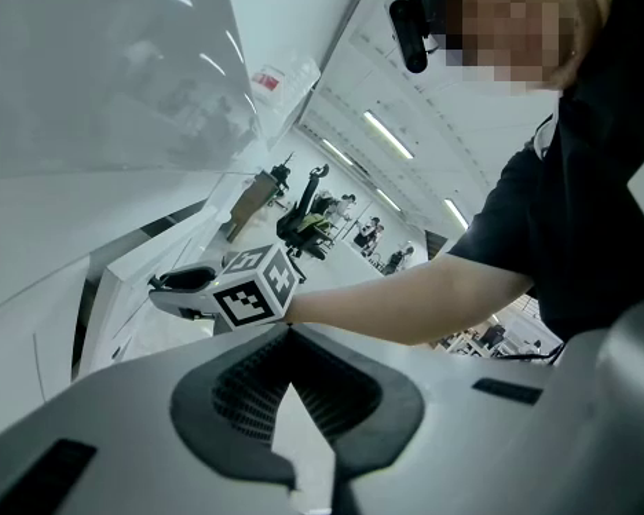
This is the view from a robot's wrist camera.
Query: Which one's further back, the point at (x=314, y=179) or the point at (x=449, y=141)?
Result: The point at (x=449, y=141).
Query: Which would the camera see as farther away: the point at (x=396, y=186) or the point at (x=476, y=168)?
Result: The point at (x=396, y=186).
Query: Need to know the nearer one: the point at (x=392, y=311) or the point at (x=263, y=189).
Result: The point at (x=392, y=311).
